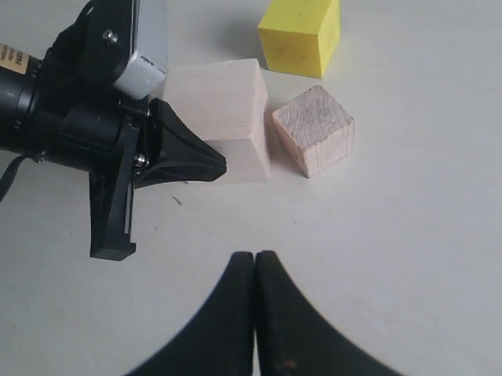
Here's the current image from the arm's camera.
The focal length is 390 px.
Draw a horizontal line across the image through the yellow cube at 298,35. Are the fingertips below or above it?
Below
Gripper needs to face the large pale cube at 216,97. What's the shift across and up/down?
Left by 2.6 centimetres, up by 2.1 centimetres
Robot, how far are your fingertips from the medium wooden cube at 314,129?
21.0 centimetres
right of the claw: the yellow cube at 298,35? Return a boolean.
True
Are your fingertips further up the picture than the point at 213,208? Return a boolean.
False
